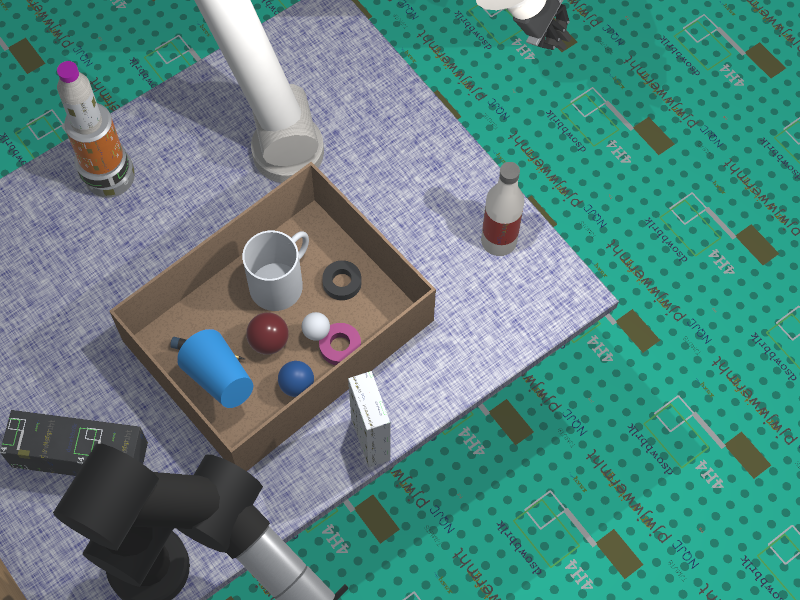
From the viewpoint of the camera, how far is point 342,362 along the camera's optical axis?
82.62 inches

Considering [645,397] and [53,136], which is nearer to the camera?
[645,397]

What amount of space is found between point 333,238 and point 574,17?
132.0 cm

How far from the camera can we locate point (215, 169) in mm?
2373

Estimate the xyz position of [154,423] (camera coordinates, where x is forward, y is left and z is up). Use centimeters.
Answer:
(218.3, 38.3, -19.3)

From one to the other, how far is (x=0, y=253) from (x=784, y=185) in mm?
1779

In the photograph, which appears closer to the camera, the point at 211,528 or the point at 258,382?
the point at 211,528

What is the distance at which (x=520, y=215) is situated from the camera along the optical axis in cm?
220.7

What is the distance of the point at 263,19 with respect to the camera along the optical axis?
336.8 cm

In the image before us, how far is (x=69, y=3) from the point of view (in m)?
3.384

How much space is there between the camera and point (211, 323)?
2.251 meters

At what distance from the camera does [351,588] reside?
2.798 metres

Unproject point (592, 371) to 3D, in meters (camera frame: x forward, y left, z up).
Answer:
(2.995, -0.412, -0.153)

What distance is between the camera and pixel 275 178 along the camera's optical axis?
7.706 feet

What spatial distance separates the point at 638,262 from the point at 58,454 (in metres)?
1.489

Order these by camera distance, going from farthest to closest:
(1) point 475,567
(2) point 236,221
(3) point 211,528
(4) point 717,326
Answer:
(4) point 717,326 > (1) point 475,567 > (2) point 236,221 > (3) point 211,528

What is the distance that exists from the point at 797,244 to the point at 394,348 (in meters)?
1.289

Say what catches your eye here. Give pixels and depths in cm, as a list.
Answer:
- ball (295, 378): 215.4 cm
